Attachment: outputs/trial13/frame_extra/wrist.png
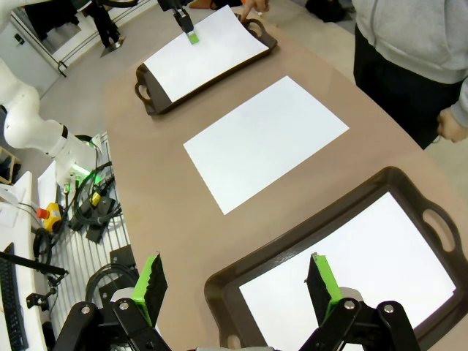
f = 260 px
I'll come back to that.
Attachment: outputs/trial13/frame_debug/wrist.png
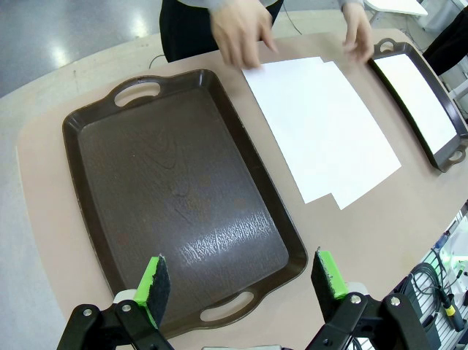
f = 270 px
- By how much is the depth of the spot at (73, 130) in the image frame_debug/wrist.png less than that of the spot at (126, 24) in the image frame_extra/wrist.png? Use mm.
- 2903 mm
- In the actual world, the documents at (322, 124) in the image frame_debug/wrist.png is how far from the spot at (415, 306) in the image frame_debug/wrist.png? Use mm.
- 578 mm
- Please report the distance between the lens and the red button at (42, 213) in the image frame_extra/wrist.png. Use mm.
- 730 mm
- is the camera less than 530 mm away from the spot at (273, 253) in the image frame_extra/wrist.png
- yep
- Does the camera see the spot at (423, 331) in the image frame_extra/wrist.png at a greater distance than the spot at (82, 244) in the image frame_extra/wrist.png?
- nope
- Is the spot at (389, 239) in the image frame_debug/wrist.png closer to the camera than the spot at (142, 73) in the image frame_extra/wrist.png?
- yep
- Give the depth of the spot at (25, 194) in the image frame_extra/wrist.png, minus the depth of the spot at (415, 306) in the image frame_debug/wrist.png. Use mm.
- 340 mm
